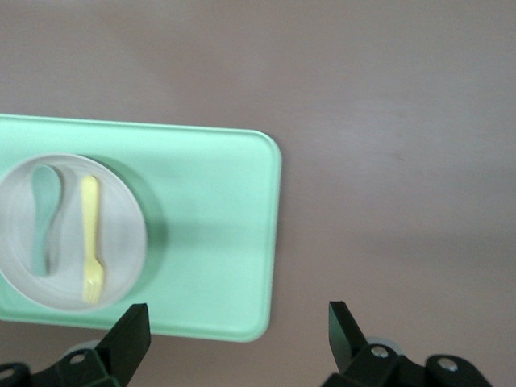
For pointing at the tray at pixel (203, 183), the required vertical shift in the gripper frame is up.
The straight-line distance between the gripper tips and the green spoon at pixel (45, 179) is 331 millimetres.
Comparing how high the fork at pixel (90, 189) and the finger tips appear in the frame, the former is higher.
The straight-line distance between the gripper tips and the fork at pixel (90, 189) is 300 millimetres.
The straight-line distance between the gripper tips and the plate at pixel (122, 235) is 279 millimetres.
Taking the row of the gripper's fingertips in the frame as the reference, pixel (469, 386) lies below it.
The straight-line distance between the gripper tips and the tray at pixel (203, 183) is 234 millimetres.
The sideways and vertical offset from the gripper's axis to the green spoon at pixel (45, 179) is 244 millimetres to the left and 54 millimetres up.
